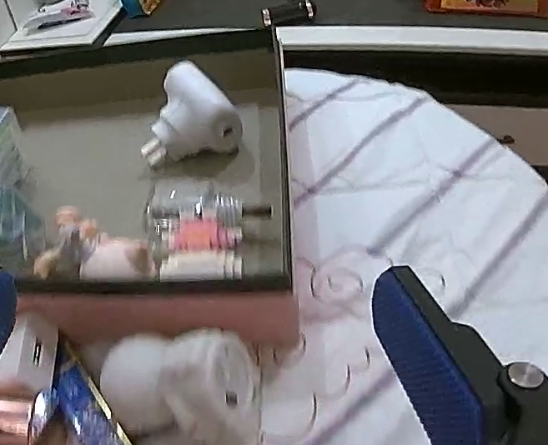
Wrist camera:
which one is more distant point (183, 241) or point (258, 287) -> point (183, 241)
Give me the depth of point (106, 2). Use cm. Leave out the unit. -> 122.5
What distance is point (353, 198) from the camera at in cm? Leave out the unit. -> 31.4
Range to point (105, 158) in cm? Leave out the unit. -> 35.9
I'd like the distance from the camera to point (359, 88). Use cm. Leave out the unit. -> 39.5
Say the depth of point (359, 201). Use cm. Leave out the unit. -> 31.2
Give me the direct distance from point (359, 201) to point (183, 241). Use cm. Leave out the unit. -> 11.3
